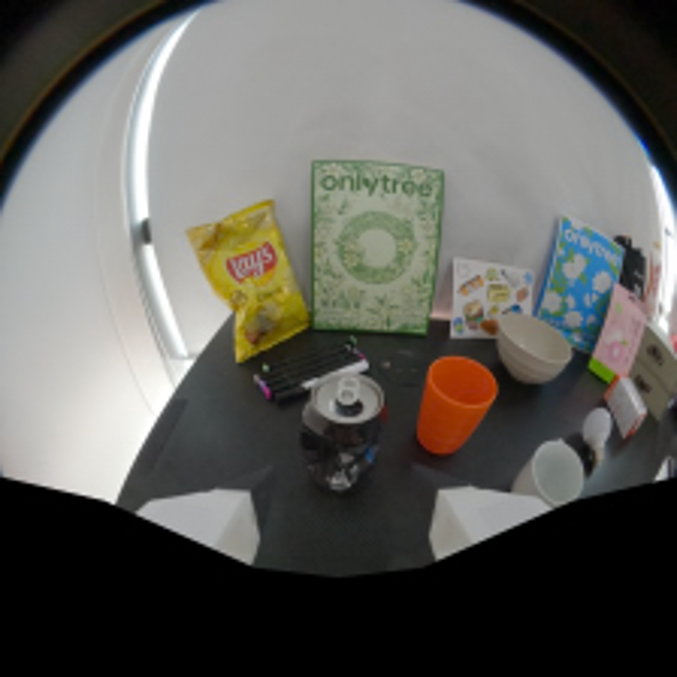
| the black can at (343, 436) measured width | 59 mm |
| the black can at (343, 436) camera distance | 176 mm |
